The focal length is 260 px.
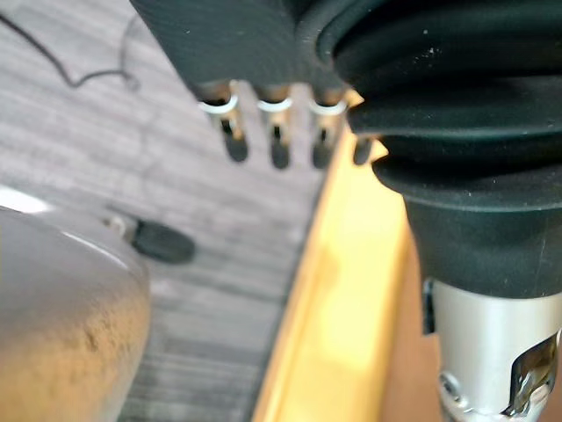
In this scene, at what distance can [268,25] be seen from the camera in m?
0.063

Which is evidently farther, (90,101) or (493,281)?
(90,101)

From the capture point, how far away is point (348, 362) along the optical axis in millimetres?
421

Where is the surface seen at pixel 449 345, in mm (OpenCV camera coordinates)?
(49, 38, 81)

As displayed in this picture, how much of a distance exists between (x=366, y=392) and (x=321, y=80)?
478 mm

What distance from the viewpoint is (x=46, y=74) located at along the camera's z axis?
0.482 meters

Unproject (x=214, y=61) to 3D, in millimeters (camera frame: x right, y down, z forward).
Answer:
(-21, -44, 75)

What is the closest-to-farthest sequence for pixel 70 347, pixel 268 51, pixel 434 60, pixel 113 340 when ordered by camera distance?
pixel 434 60 → pixel 268 51 → pixel 70 347 → pixel 113 340

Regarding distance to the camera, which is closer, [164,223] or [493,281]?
[493,281]

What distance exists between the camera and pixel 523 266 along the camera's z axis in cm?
6.1

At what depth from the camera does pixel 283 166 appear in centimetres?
16.8

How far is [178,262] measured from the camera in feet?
1.747

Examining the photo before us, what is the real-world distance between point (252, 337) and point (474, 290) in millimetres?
560

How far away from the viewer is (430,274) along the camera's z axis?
0.078 m

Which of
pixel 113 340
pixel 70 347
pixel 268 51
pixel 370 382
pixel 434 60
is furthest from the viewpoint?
pixel 370 382

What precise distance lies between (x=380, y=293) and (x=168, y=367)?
0.418 meters

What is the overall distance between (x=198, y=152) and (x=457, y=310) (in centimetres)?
58.3

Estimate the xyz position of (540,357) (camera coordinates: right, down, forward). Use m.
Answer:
(0.068, 0.037, 0.071)

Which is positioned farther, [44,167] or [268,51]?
[44,167]

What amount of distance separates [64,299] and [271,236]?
0.488 metres

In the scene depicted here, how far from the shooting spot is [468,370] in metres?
0.080

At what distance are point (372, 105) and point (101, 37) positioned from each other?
703mm

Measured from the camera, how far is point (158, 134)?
550mm
